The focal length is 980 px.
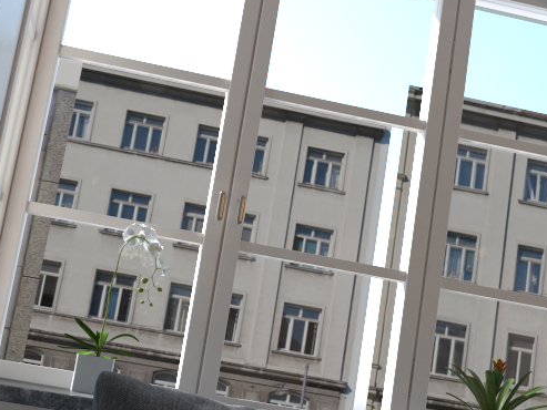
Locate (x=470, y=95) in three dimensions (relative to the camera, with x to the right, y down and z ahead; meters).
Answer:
(5.57, -3.08, 27.96)

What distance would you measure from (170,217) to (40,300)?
9421 millimetres

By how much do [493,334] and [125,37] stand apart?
29762mm

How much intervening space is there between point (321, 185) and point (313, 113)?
14.6 feet

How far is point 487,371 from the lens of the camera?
2.92m

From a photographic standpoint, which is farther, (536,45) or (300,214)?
(300,214)

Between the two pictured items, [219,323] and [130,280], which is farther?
[130,280]

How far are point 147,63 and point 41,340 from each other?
58.0 meters

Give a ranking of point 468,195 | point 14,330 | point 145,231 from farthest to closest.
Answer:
point 14,330
point 468,195
point 145,231

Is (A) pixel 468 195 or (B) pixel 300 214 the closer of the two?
(A) pixel 468 195

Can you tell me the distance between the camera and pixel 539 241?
5256 centimetres

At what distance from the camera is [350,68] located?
29197 mm

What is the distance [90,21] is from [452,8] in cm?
2813

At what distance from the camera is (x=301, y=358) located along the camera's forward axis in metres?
56.9

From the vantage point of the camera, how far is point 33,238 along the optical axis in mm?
59233

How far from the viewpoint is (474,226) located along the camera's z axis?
53.9 metres

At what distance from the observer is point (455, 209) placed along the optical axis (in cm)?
5433

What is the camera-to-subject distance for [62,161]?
59.9 metres

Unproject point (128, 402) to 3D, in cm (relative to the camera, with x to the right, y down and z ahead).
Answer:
(-36, 49, 242)

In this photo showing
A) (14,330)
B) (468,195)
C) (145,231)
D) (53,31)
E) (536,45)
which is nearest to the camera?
(145,231)

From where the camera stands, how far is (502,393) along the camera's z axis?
3.14 metres

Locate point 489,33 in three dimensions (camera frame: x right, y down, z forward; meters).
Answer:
(6.04, -4.79, 27.76)

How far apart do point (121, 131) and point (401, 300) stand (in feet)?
143
